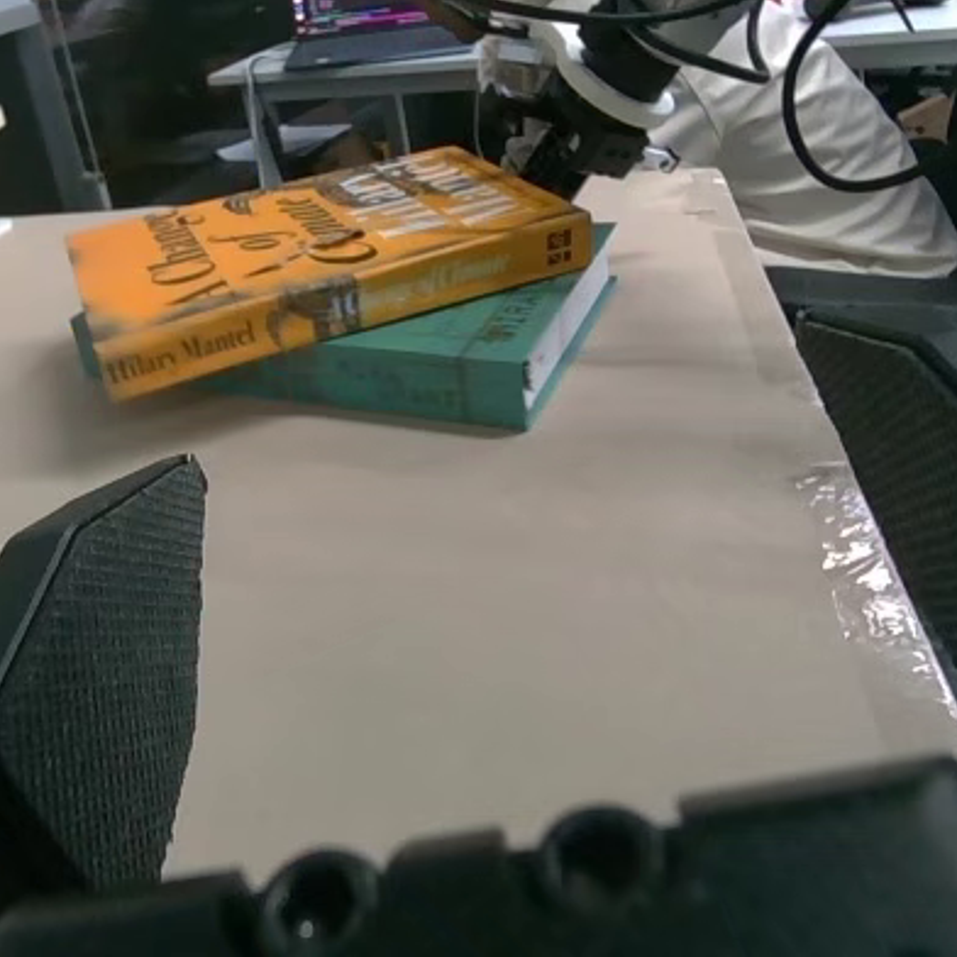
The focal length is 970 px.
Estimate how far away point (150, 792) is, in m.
0.083
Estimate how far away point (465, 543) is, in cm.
33.8
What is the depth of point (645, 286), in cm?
54.6
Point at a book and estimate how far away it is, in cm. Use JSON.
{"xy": [206, 286], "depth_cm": 42.0}
